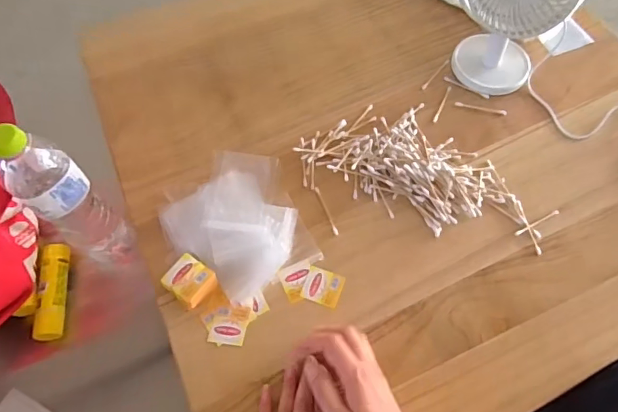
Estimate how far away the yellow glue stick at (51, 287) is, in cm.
57.6
